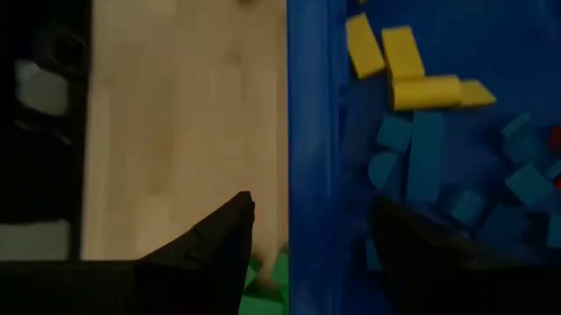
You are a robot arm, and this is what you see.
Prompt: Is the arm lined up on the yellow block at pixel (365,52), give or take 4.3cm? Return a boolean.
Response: false

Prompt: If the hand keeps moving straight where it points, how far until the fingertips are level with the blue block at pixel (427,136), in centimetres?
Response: 17.1cm

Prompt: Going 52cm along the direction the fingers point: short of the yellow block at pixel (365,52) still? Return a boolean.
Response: false

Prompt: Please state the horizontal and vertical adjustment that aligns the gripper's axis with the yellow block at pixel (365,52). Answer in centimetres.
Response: right: 7.3cm, then up: 5.5cm

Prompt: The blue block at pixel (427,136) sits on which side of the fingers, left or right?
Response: right

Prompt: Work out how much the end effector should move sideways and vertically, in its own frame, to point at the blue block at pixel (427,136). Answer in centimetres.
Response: right: 13.0cm, then down: 2.1cm

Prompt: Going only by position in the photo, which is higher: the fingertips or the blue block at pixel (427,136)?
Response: the blue block at pixel (427,136)

